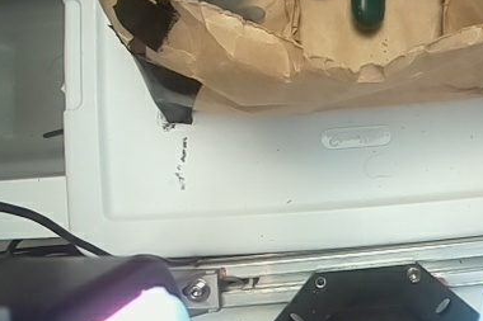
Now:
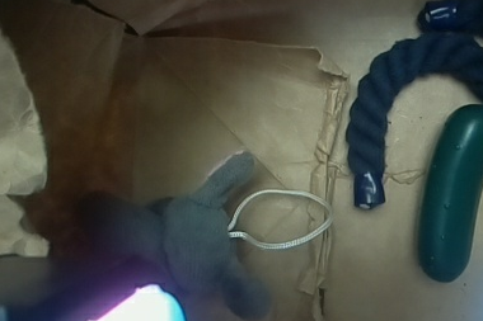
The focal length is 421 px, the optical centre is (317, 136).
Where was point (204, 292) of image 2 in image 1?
hidden
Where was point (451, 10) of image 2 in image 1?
out of view
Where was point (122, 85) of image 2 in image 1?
out of view
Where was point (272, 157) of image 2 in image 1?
out of view
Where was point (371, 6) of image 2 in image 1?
out of view
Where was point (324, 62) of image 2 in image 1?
out of view
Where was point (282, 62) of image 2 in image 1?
out of view
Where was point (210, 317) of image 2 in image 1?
hidden
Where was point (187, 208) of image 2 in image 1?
out of view
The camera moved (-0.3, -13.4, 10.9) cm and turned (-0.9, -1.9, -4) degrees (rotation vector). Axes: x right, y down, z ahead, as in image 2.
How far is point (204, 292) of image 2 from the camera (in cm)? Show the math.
In image 1: hidden, so can't triangulate
Estimated depth ≈ 14.9 cm
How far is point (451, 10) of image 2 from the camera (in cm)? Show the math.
In image 1: out of view, so can't triangulate
Estimated depth ≈ 17.3 cm
